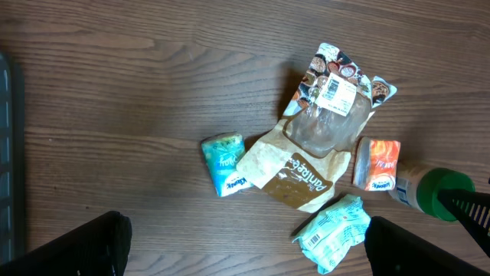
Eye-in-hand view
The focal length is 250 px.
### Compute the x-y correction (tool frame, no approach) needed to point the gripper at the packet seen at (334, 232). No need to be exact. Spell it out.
Right: one hundred twenty-nine millimetres and down: two hundred nine millimetres.

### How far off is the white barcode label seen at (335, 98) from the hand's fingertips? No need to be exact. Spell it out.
Two hundred forty-three millimetres.

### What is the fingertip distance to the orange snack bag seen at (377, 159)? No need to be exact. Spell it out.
Three hundred seventeen millimetres.

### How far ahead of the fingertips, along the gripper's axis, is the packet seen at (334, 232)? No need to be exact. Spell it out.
One hundred ninety-four millimetres.

